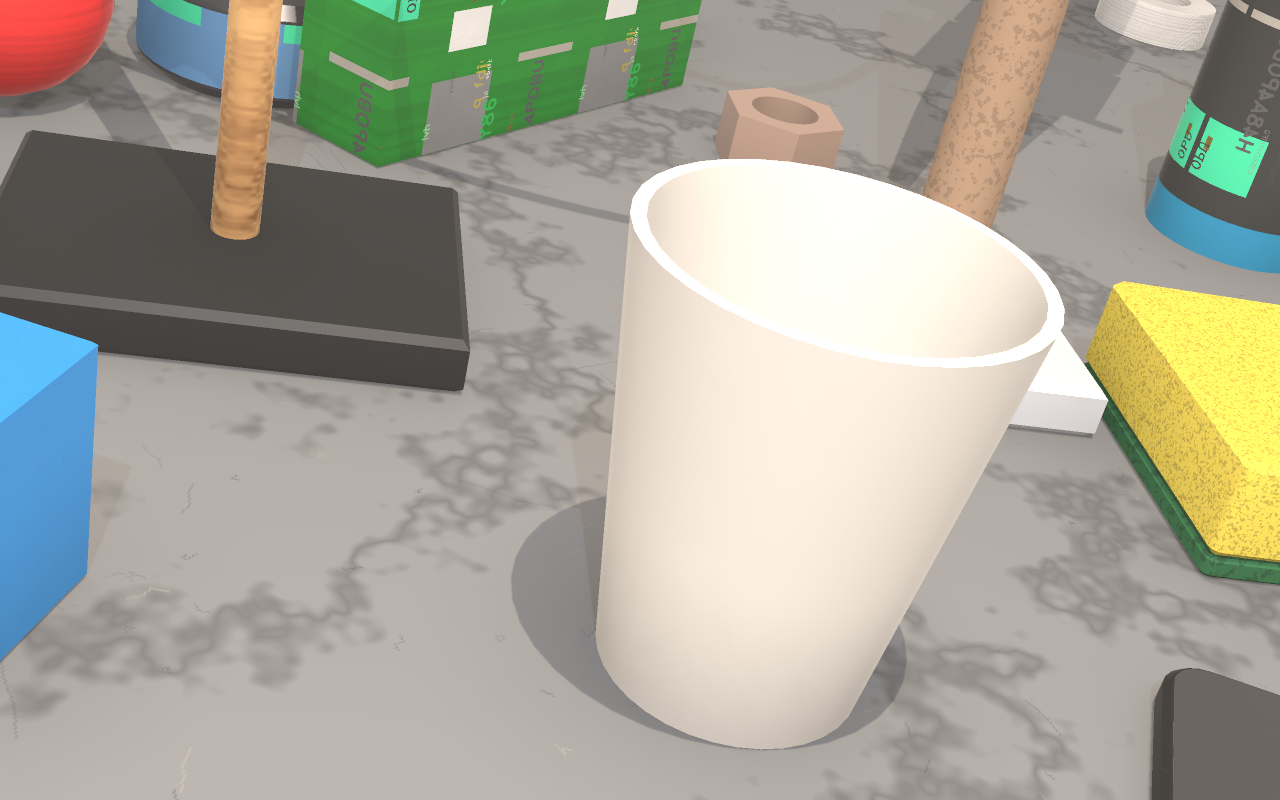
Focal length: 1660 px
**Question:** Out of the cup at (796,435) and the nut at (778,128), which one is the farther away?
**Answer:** nut

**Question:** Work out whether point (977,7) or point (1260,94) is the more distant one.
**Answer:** point (977,7)

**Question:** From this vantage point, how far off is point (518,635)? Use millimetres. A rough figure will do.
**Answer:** 338

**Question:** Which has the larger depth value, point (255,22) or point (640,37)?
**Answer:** point (640,37)

